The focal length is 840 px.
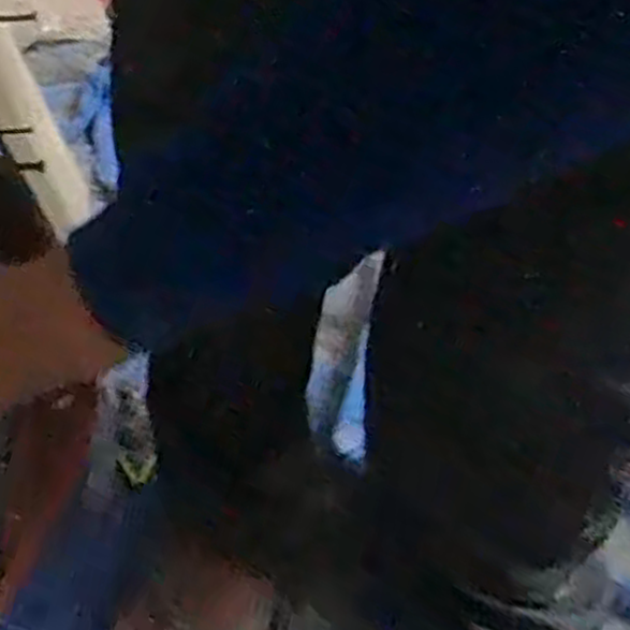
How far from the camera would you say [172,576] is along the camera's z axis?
1.969 ft

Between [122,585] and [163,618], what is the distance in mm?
37

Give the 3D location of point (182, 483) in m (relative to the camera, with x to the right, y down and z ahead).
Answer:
(-0.101, 0.122, 0.628)

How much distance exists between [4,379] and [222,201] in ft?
0.73

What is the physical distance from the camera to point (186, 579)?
1.961 ft

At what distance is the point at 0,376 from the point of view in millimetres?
577

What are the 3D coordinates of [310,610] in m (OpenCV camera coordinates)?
(-0.010, 0.195, 0.607)

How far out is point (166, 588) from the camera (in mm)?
598

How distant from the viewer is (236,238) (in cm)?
66.1

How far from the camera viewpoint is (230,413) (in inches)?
25.20

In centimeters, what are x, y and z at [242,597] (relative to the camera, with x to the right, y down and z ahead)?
(-5.5, 18.6, 59.2)

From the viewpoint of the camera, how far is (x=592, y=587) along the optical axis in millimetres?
563

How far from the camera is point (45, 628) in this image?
58.2 cm

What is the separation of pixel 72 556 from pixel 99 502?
41 mm

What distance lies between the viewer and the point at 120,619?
1.942ft
